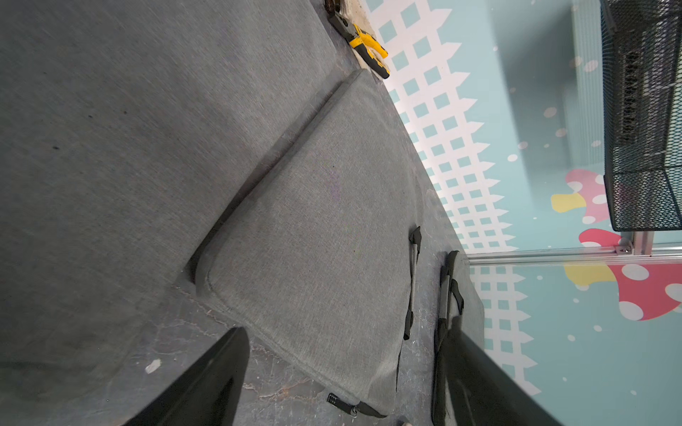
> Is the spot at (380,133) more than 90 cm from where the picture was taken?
No.
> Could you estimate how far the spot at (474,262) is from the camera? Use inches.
36.0
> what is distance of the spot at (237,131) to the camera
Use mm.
197
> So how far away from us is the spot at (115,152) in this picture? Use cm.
13.4
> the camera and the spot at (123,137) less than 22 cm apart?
Yes.
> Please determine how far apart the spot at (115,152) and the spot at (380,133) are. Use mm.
343
